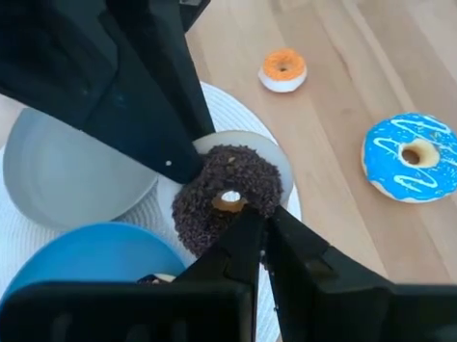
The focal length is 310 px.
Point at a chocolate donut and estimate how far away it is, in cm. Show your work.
Pixel: (237, 171)
Opposite edges: (174, 220), (271, 164)
Size in the image = √((271 − 174)² + (220 − 164)²) = 112 px
Actual size ≈ 4.1 cm
Distance = focal length × actual size / size in the image = 310 × 4.1 / 112 = 11.3 cm
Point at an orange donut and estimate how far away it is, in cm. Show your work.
Pixel: (282, 73)
Opposite edges: (266, 87), (299, 54)
Size in the image = √((299 − 266)² + (87 − 54)²) = 47 px
Actual size ≈ 4.8 cm
Distance = focal length × actual size / size in the image = 310 × 4.8 / 47 = 31.7 cm
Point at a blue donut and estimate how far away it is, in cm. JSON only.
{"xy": [415, 183], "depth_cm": 26.1}
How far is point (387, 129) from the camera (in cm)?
28.0
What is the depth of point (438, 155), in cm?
26.6
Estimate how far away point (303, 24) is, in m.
0.37
